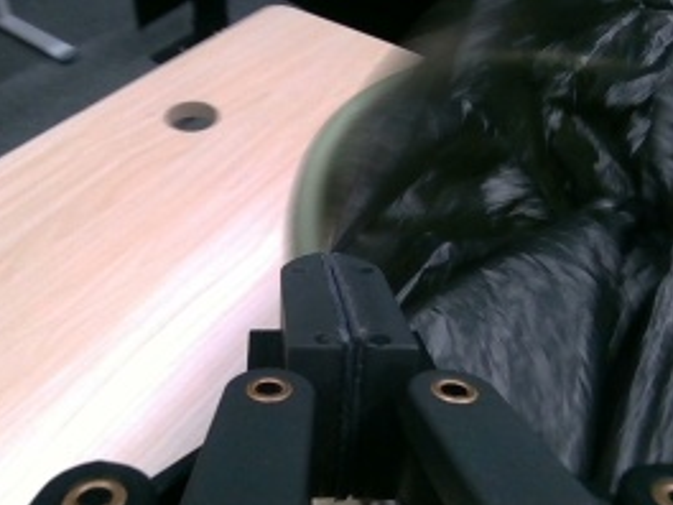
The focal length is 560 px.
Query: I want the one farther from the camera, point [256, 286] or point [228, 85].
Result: Point [228, 85]
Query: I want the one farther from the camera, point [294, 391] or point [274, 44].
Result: Point [274, 44]
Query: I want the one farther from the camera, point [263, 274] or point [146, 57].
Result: Point [146, 57]
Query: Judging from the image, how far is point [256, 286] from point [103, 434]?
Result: 5.5in
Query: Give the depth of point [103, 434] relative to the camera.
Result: 12.0in
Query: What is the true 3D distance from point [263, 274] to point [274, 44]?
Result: 12.8in
